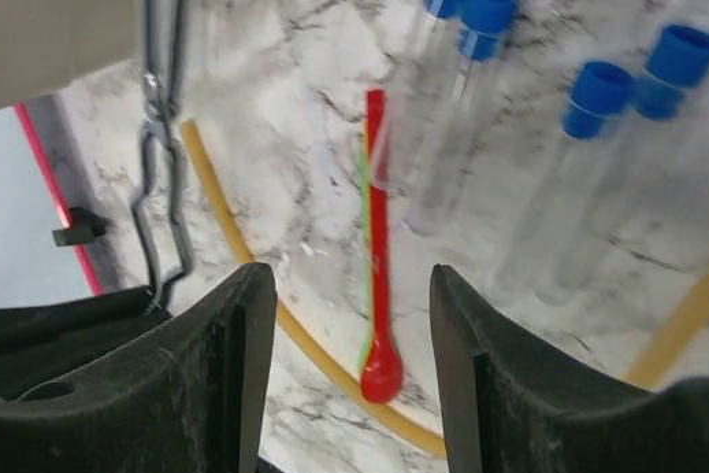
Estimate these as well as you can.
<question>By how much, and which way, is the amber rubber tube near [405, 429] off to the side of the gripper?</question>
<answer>right: 0.8 inches</answer>
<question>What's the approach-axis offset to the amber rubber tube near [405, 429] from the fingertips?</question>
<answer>0.5 inches</answer>
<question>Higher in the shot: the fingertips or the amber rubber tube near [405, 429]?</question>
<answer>the fingertips</answer>
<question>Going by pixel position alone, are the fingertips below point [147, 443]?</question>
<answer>no</answer>
